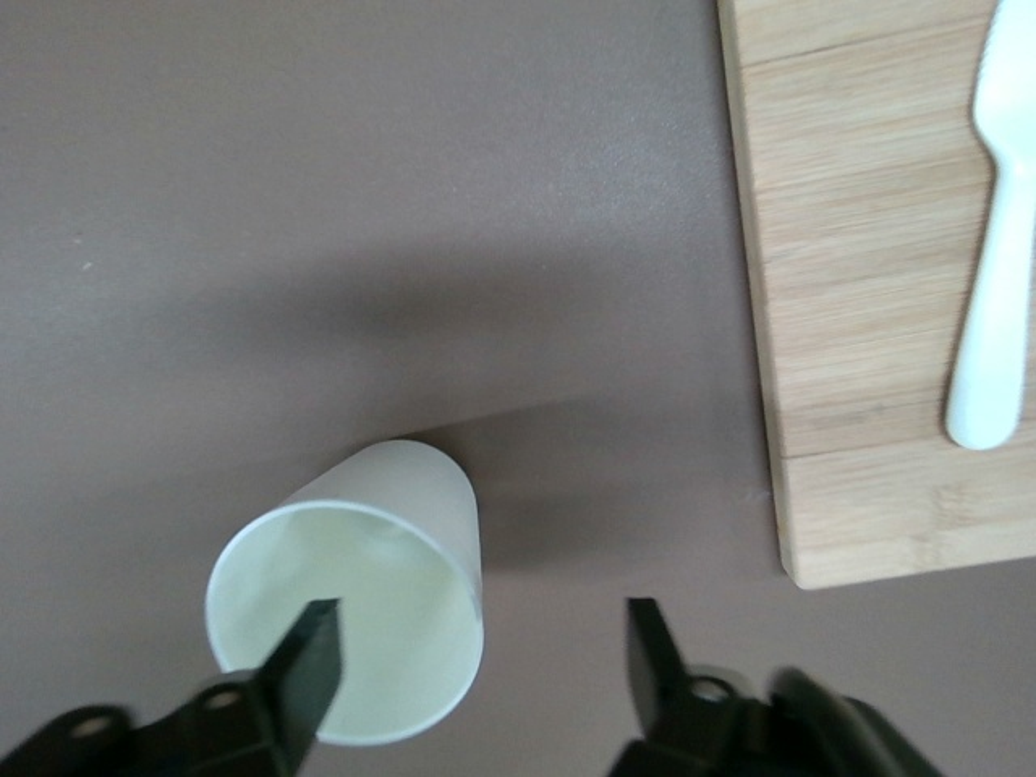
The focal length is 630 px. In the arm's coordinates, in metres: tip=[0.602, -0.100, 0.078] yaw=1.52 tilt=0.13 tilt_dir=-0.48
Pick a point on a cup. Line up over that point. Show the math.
Cup: pixel (379, 534)
Spot straight below the gripper: (484, 597)
Gap right in the picture ~ -0.049 m
Gap up in the picture ~ -0.018 m (measured in the arm's xy plane; from this camera angle, the point appears above the landing spot)
Picture right, in the arm's axes = (cos(yaw), sin(yaw)) = (cos(1.52), sin(1.52)) = (0.051, 0.999)
Picture up, in the arm's axes = (-sin(yaw), cos(yaw)) = (-0.999, 0.051)
Move = gap right * picture right + gap up * picture up = -0.049 * (0.051, 0.999) + (-0.018) * (-0.999, 0.051) = (0.015, -0.050) m
New position = tip + move = (0.602, -0.100) + (0.015, -0.050) = (0.617, -0.150) m
Length of the move = sqrt(0.015**2 + (-0.050)**2) = 0.052 m
Lined up before moving (within 0.02 m)? 0.052 >= 0.02, so no
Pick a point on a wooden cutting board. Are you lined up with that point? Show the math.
Wooden cutting board: pixel (865, 170)
Spot straight below the gripper: (484, 597)
Gap right in the picture ~ 0.120 m
Gap up in the picture ~ 0.118 m
Picture right, in the arm's axes = (cos(yaw), sin(yaw)) = (cos(1.52), sin(1.52)) = (0.051, 0.999)
Picture up, in the arm's axes = (-sin(yaw), cos(yaw)) = (-0.999, 0.051)
Move = gap right * picture right + gap up * picture up = 0.120 * (0.051, 0.999) + 0.118 * (-0.999, 0.051) = (-0.112, 0.126) m
New position = tip + move = (0.602, -0.100) + (-0.112, 0.126) = (0.490, 0.026) m
Length of the move = sqrt((-0.112)**2 + 0.126**2) = 0.169 m
Lined up (within 0.02 m)? 0.169 >= 0.02, so no
